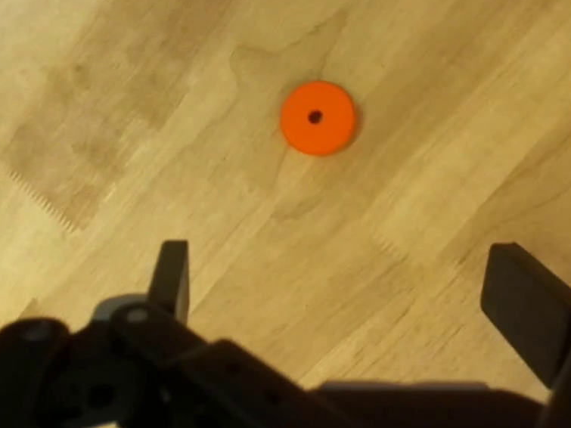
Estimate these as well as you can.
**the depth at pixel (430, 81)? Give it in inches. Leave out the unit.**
11.1

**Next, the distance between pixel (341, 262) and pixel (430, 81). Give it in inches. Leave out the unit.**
4.0

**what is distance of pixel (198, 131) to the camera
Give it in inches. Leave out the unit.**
11.8

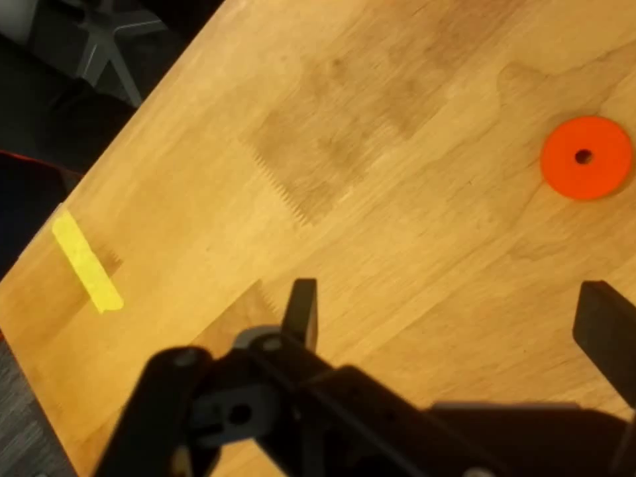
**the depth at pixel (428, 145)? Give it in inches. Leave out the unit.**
10.0

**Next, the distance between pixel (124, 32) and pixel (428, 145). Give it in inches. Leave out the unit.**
46.7

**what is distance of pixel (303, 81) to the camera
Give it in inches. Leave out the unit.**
11.3

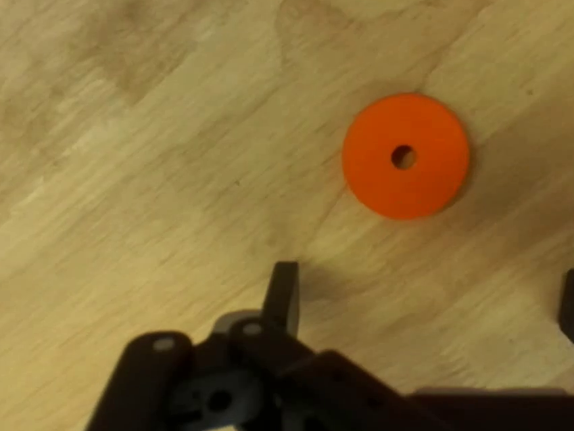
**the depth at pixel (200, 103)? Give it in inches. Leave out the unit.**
6.3

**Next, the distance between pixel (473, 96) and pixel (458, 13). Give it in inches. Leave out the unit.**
1.0

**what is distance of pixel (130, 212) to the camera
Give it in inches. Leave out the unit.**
6.7

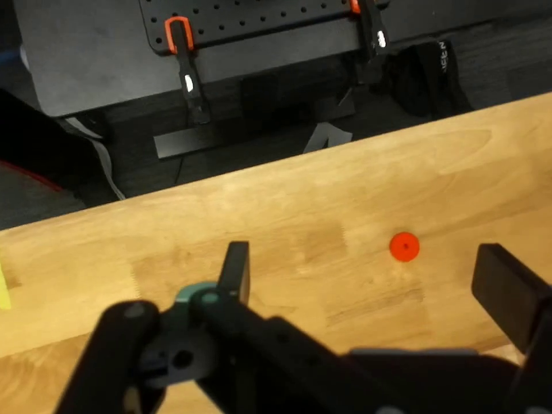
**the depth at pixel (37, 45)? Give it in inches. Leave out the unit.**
20.3

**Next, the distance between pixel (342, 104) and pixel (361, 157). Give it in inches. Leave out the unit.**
32.5

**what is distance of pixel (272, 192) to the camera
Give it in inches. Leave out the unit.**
21.2

